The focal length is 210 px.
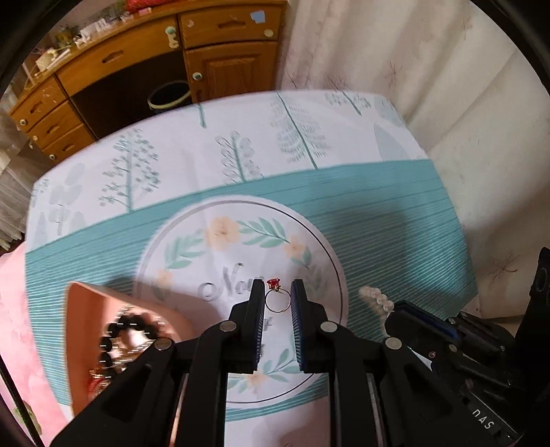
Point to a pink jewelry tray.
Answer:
(83,303)

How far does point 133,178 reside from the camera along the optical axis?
19.5 cm

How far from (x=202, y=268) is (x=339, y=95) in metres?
0.312

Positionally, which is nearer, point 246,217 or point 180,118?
point 246,217

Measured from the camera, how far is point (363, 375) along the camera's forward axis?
0.051 metres

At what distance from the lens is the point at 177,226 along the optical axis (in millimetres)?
187

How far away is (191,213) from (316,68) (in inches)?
19.05

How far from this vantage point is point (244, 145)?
0.722ft

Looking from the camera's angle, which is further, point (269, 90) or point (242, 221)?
point (269, 90)

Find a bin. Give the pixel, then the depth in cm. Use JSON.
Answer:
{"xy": [169, 96], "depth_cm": 80.2}

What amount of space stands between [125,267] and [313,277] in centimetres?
18.3

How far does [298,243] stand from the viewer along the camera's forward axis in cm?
19.5

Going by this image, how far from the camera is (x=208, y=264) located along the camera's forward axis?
0.592 feet

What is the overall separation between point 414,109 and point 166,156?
1.364 feet

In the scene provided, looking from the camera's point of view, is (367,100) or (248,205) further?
(367,100)

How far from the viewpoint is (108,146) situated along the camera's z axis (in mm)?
204

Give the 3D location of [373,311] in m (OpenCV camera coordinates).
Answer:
(0.099, 0.078, 0.184)

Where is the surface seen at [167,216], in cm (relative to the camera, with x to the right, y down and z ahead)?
(-10.4, -1.7, 18.8)

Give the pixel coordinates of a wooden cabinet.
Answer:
(221,49)

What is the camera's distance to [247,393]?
0.150m

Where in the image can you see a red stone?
(274, 283)

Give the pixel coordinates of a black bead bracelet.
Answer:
(119, 335)
